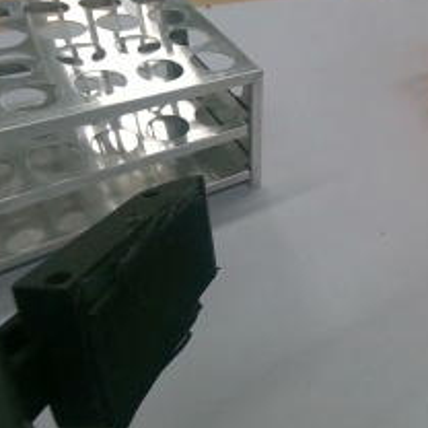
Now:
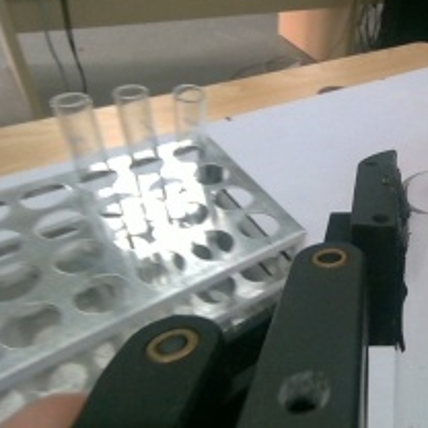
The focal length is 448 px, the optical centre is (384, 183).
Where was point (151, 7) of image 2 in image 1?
out of view
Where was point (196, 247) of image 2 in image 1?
[143, 71]
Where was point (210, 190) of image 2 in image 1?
[167, 29]
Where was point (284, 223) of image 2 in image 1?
[240, 61]
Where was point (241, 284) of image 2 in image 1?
[194, 128]
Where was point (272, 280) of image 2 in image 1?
[225, 128]
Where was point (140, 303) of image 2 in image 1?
[75, 107]
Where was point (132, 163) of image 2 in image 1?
out of view
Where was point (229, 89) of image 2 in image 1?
out of view
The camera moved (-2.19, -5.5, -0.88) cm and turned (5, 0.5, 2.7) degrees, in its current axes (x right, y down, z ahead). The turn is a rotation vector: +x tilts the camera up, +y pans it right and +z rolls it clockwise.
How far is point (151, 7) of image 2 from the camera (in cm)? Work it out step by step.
In image 1: out of view, so can't triangulate
Estimated depth ≈ 140.4 cm
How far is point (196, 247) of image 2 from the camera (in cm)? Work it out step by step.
In image 1: (143, 71)
Lens distortion: small
With the camera's turn undone = (143, 71) rotated by (-5, -0.5, -2.7) degrees = (138, 123)
Disparity in y = 123 - 247 = -124 px
Pixels from centre = 123 - 183 = -60 px
Depth = (focal length · move down - pixels from centre · move ahead) / disparity = (448 · (-5.5) - (-60) · (-0.88)) / (-124) = (-2464 - 52.8) / (-124) = -2516.8 / (-124) = 20.3 cm
